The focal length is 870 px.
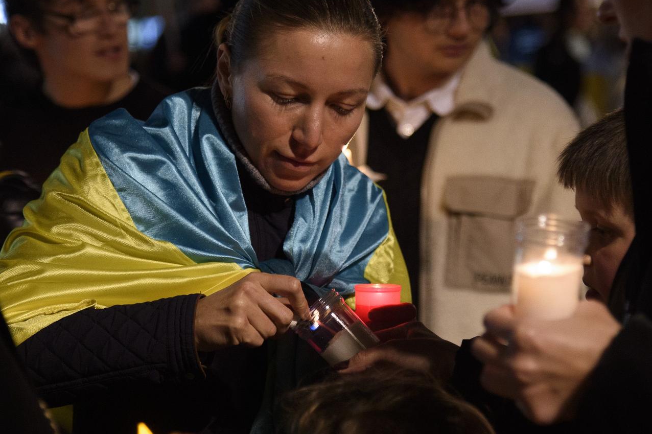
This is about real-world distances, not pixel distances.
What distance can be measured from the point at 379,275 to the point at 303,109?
548 millimetres

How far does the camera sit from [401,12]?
12.0 feet

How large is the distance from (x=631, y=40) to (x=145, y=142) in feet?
3.80

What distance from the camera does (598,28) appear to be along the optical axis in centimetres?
1285

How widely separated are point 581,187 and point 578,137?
15 centimetres

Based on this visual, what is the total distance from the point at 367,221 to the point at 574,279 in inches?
42.3

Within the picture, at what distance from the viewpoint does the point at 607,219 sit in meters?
2.13

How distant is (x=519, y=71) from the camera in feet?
12.9

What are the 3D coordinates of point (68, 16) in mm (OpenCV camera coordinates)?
(-1089, -847, 3746)

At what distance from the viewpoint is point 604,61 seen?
38.3 ft

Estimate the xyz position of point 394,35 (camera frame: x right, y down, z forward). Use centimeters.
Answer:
(29, -77, 370)

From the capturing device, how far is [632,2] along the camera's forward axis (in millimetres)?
1546

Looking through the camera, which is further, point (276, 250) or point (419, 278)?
point (419, 278)

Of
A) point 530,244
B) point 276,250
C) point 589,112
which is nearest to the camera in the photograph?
point 530,244

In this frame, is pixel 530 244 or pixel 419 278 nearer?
pixel 530 244

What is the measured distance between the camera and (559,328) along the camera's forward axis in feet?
4.21

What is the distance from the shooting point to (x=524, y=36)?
1550 cm

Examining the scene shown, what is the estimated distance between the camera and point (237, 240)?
6.85ft

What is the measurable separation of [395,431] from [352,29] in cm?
93

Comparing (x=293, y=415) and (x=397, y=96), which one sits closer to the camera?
(x=293, y=415)

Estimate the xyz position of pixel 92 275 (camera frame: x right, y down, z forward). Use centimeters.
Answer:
(-55, 14, 206)

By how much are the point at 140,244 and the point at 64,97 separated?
196 cm

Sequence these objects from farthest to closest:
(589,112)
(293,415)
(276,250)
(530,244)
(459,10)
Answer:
1. (589,112)
2. (459,10)
3. (276,250)
4. (293,415)
5. (530,244)
